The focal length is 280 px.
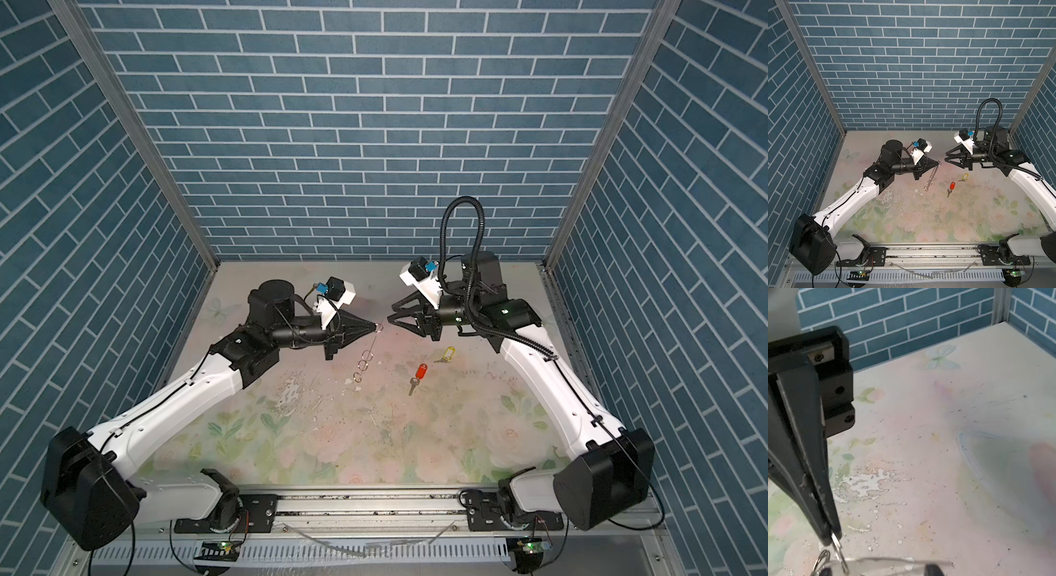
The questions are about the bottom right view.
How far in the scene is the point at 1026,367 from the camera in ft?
2.19

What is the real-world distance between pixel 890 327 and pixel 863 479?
1.392ft

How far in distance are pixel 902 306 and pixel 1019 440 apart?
0.43 meters

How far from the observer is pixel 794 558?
0.43 m

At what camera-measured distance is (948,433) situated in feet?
1.85

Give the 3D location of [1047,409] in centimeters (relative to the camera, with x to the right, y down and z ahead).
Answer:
(25.9, -4.2, 57.9)

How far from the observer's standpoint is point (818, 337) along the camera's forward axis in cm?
14.2

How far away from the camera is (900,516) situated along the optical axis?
1.506 ft

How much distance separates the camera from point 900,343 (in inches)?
31.19

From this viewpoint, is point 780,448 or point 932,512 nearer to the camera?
point 780,448

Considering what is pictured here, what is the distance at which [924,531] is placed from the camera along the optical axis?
441 millimetres

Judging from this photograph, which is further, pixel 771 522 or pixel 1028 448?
pixel 1028 448

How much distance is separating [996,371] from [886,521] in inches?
16.36

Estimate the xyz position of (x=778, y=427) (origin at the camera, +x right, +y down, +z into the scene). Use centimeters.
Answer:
(-5.7, -0.2, 11.2)

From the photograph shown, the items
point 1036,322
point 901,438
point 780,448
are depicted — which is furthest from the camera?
point 1036,322

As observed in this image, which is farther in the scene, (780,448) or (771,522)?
(771,522)

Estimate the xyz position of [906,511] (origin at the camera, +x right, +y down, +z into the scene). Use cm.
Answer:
(-1.2, 12.3, 46.6)

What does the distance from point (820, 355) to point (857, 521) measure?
1.204 ft

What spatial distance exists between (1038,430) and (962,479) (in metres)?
0.17

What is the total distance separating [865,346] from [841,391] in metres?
0.64

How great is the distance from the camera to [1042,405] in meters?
0.59

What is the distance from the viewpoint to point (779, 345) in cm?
13.3

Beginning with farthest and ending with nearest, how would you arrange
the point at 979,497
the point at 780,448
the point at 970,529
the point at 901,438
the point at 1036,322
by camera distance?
1. the point at 1036,322
2. the point at 901,438
3. the point at 979,497
4. the point at 970,529
5. the point at 780,448
